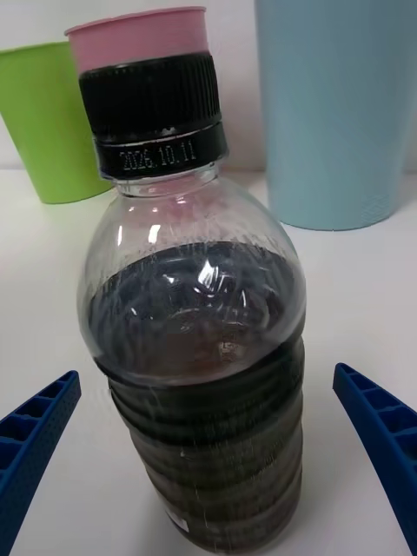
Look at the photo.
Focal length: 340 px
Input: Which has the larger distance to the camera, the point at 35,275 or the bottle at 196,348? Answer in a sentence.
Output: Given the point at 35,275 and the bottle at 196,348, the farther one from the lens is the point at 35,275.
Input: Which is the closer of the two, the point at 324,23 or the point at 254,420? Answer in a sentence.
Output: Looking at the point at 324,23 and the point at 254,420, the camera sits closer to the point at 254,420.
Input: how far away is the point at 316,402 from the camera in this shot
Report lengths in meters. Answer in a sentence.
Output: Relative to the camera, the point at 316,402 sits at a depth of 0.205 metres.
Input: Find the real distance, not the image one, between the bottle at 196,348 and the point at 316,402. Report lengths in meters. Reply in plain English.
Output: Straight-line distance, the bottle at 196,348 to the point at 316,402: 0.150 metres.
